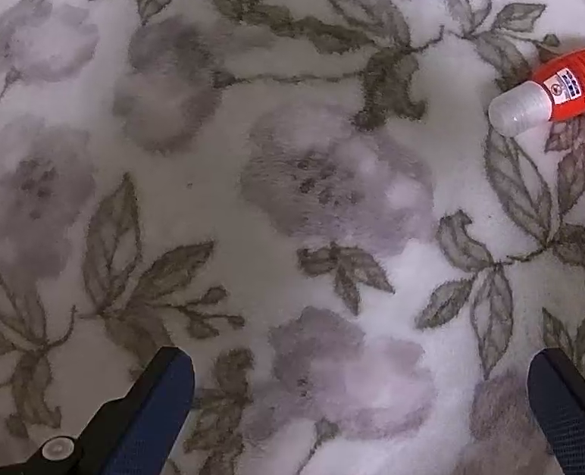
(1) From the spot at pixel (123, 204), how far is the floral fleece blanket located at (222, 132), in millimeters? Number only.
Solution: 49
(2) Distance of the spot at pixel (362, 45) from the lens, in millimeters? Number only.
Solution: 188
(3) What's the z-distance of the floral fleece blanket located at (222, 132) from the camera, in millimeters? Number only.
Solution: 183
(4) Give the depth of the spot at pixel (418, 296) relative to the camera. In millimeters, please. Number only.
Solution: 175
